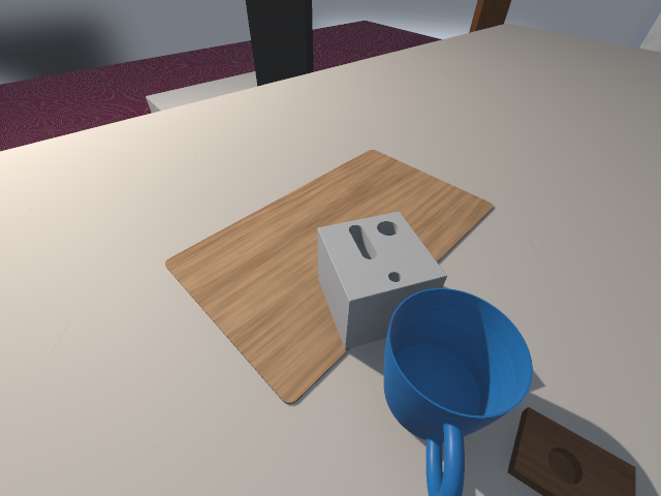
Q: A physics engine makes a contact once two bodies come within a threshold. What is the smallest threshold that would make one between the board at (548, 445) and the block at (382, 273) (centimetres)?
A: 9.1
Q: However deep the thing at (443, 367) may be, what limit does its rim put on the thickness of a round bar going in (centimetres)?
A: 8.2
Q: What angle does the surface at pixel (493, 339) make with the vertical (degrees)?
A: 4
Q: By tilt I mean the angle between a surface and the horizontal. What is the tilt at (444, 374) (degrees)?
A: 0
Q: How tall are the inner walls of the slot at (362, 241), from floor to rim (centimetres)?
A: 1.8
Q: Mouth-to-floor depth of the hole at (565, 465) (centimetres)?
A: 0.8
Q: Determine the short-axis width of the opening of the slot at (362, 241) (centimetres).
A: 1.2
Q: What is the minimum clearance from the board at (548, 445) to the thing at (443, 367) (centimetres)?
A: 2.6
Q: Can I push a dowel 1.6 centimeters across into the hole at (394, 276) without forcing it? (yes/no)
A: no
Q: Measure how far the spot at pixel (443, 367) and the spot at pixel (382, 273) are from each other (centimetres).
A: 9.3
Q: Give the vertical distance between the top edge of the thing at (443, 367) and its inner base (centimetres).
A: 6.8
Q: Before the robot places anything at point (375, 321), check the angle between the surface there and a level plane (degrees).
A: 90
